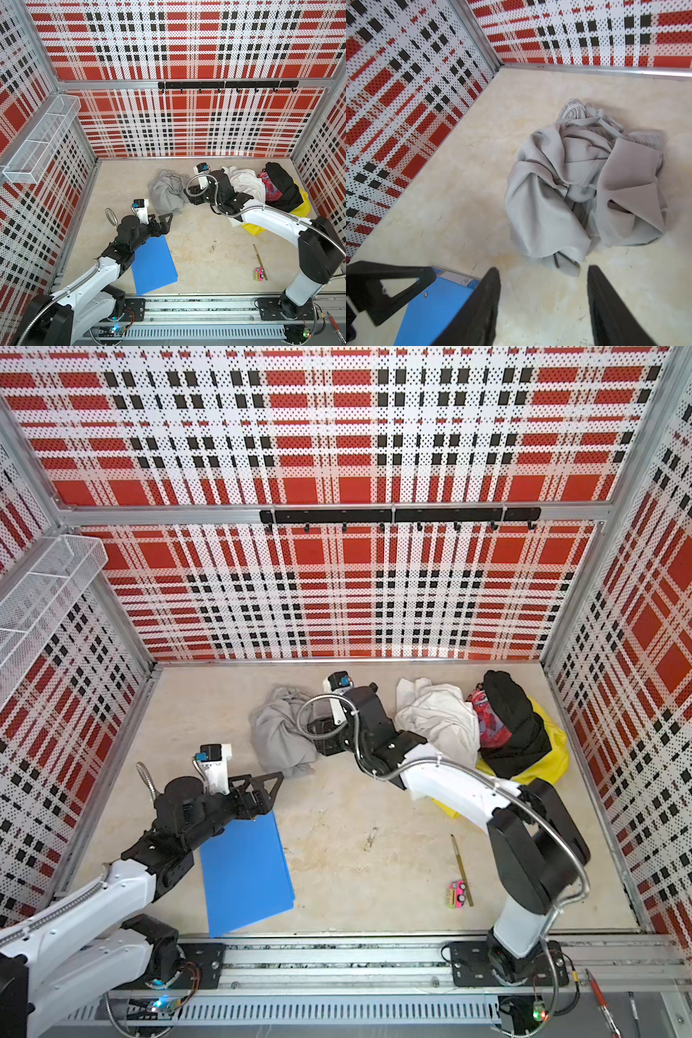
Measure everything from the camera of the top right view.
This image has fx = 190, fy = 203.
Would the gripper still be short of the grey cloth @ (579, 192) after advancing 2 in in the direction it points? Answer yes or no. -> yes
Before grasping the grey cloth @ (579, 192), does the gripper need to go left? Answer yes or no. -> no
